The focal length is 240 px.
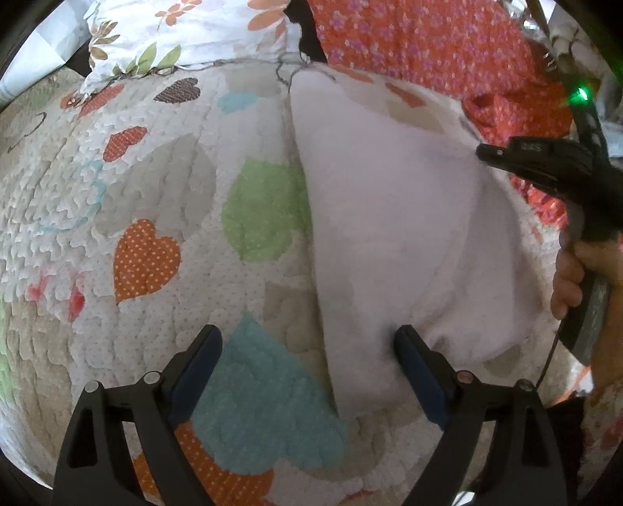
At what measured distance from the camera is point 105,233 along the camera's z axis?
133mm

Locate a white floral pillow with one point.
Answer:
[194, 35]

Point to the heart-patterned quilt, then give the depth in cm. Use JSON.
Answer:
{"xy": [156, 202], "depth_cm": 15.4}

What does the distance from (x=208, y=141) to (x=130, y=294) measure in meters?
0.16

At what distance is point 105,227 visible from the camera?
13.5 centimetres

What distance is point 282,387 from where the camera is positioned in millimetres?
114

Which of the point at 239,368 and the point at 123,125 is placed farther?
the point at 123,125

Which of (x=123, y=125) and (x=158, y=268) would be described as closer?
(x=158, y=268)

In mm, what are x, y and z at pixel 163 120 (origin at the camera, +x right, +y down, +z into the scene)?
(-166, -161, 203)

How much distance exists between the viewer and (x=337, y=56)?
1.254 ft

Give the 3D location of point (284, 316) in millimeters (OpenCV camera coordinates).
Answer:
(-14, 32, 133)

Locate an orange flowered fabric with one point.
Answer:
(420, 43)

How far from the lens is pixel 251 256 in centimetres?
14.7

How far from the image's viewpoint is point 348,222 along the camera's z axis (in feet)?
0.46

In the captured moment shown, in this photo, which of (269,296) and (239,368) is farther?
(269,296)

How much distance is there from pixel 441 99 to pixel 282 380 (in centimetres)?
64.9

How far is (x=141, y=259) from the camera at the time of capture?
13.1cm

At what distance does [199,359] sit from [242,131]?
20.7 centimetres

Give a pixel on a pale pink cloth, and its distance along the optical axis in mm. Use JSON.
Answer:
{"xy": [381, 217], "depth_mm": 144}

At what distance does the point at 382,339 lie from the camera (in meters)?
0.11

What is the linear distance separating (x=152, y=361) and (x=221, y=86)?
0.33 metres
